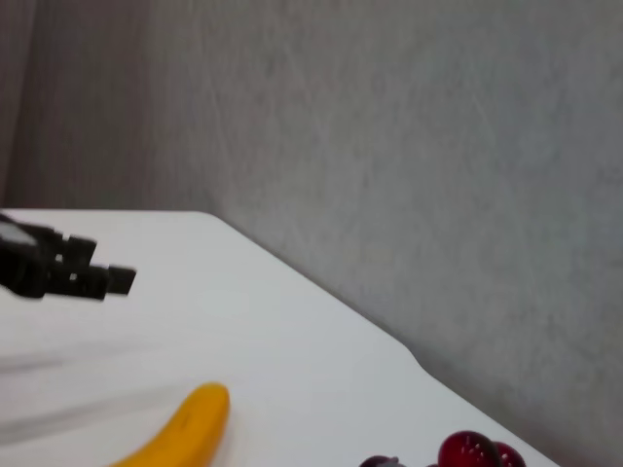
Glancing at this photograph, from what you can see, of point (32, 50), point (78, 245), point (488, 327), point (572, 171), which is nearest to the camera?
point (78, 245)

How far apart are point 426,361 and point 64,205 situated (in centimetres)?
98.7

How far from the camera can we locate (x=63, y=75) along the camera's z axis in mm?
1324

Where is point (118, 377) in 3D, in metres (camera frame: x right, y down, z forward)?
(-0.161, 0.116, 0.479)

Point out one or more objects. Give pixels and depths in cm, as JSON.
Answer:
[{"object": "white table", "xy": [243, 321], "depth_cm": 63.3}, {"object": "banana", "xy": [185, 428], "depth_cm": 39.5}]

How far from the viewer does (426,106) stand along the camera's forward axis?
0.664 m

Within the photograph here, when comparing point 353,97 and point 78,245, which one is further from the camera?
point 353,97

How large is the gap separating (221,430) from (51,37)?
1240 mm

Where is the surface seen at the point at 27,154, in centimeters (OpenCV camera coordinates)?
(-72.2, -20.1, 148.1)

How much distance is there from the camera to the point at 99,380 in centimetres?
46.8

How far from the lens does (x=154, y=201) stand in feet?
3.514

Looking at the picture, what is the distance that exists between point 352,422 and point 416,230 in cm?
24.7

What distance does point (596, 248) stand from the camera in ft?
1.791

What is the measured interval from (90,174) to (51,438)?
940 mm

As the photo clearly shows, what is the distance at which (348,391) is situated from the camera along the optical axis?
566 millimetres

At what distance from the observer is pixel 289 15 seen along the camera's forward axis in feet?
2.664

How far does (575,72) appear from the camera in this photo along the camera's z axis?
553 mm
